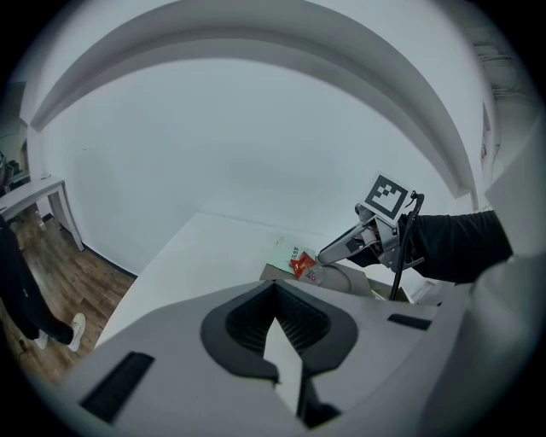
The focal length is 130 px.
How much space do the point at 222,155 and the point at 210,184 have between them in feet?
0.367

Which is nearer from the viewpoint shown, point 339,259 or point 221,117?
point 339,259

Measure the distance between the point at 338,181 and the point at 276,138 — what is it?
0.268 meters

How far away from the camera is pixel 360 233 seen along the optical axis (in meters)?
0.183

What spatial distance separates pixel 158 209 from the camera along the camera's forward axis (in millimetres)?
455

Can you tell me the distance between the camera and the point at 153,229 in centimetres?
49.4

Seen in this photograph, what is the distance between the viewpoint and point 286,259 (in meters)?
0.254

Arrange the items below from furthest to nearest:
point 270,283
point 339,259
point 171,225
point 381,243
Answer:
point 171,225 → point 339,259 → point 381,243 → point 270,283

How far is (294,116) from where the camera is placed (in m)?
0.342

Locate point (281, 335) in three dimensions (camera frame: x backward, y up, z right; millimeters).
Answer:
(-178, -205, 15)

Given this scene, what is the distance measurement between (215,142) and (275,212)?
32.5 centimetres

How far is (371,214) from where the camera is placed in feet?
0.563

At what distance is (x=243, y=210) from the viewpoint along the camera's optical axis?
478mm

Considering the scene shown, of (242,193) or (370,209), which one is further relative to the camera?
(242,193)

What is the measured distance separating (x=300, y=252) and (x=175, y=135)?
1.792ft

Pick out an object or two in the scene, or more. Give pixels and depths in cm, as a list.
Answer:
- tabletop (197, 255): 28.6 cm

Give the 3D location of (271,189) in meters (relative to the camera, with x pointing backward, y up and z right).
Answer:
(-0.449, 0.101, -0.006)

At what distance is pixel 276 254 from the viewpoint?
0.260 meters
